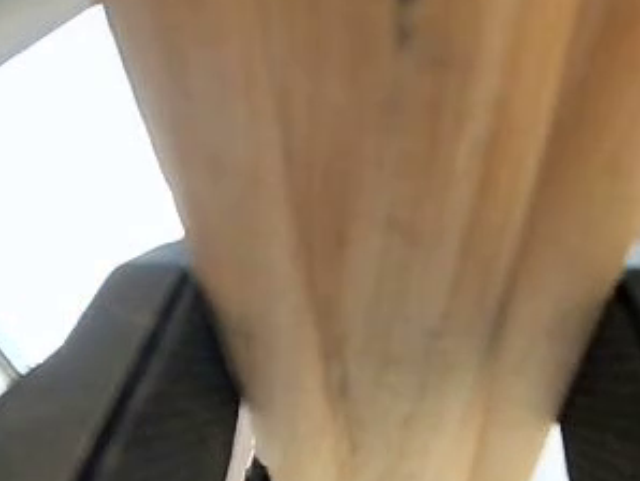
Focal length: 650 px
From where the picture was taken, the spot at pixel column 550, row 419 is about 85 mm away.
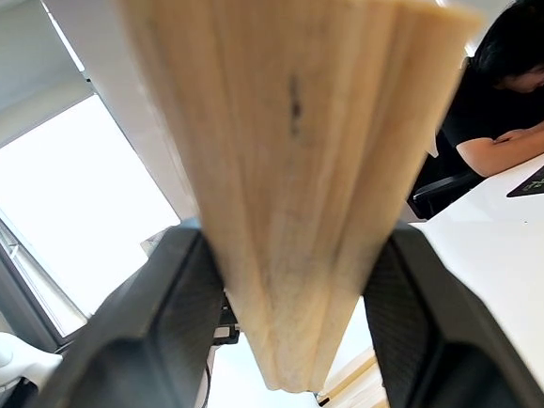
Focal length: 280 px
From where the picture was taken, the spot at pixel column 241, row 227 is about 69 mm away.
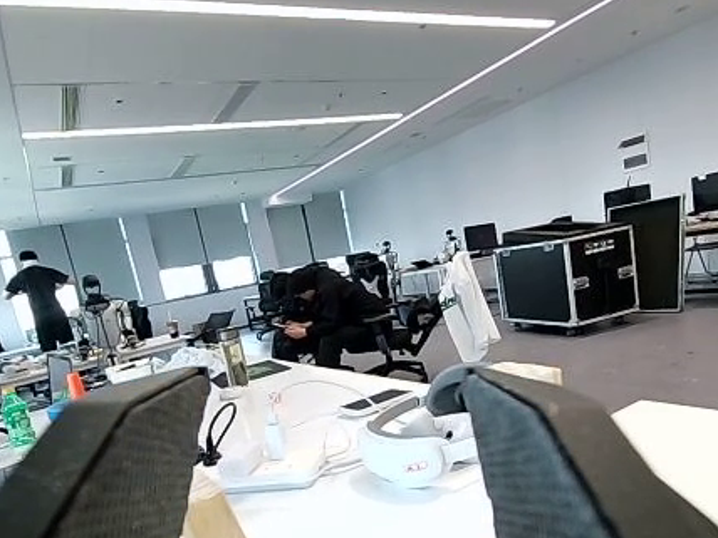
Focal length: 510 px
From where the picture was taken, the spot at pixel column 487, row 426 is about 86 mm away.
